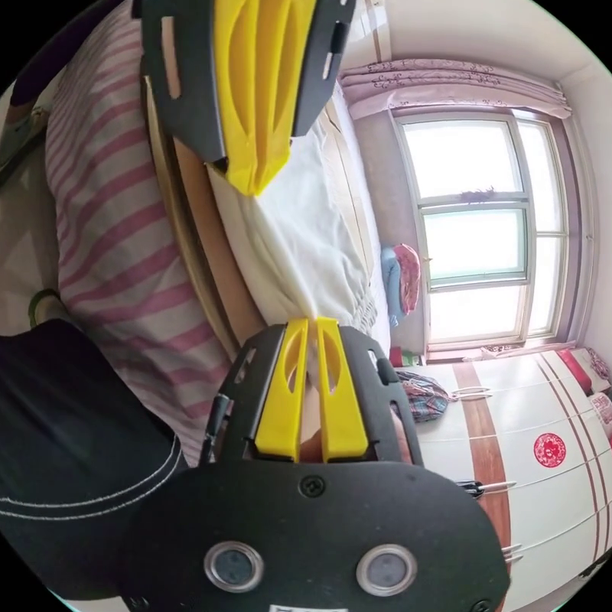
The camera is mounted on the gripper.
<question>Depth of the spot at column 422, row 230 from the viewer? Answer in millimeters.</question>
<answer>Approx. 2772 mm.</answer>
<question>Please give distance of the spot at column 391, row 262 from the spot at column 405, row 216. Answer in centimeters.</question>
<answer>Approx. 96 cm.</answer>
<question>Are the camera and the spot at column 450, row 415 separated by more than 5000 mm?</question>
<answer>No.</answer>
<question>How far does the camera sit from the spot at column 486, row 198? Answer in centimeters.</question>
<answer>Approx. 233 cm.</answer>
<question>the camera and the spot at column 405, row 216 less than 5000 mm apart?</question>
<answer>Yes.</answer>
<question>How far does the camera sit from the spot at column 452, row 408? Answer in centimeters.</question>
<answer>Approx. 216 cm.</answer>
